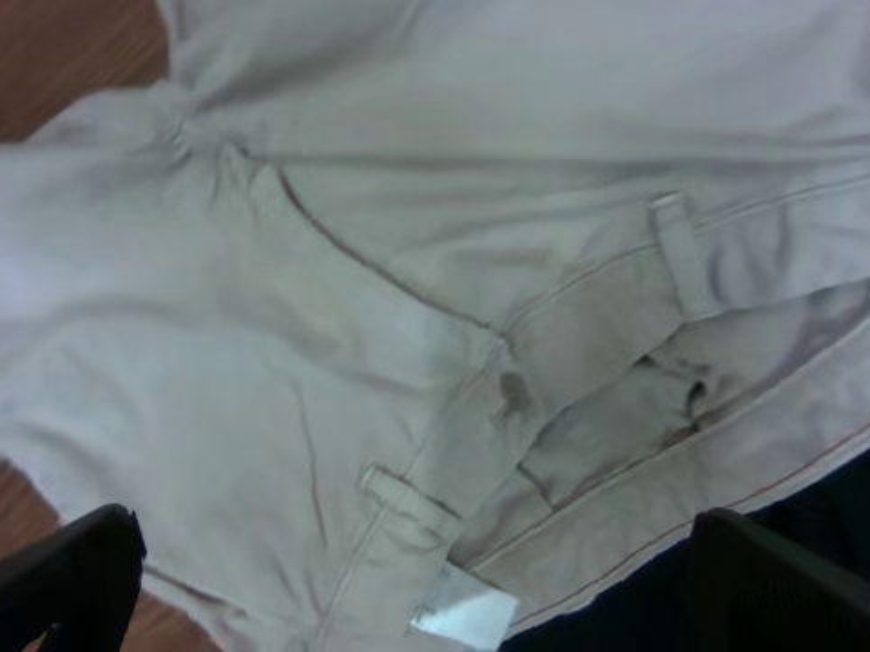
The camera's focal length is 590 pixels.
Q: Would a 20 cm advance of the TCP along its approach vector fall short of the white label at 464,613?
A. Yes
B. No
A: B.
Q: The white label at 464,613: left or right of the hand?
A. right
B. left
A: A.
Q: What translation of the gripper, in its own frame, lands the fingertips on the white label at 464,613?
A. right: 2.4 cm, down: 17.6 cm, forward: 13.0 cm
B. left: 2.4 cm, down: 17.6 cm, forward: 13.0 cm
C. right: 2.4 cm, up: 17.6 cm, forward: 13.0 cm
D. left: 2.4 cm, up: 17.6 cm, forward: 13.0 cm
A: A.
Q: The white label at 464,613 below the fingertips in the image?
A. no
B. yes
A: B.
